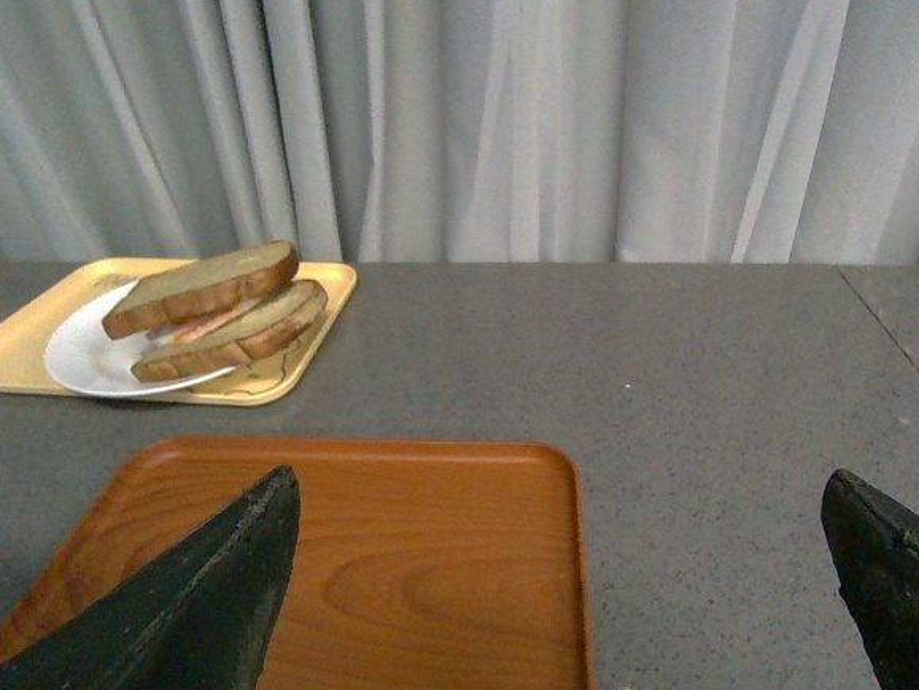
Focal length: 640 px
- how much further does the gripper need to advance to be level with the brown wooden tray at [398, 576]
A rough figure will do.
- 7 inches
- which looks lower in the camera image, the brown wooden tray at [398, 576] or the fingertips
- the brown wooden tray at [398, 576]
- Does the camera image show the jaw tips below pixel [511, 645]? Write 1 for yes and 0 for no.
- 0
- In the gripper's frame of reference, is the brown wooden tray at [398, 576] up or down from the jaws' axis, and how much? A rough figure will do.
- down by 9 inches
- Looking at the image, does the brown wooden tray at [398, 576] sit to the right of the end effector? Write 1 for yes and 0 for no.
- 0
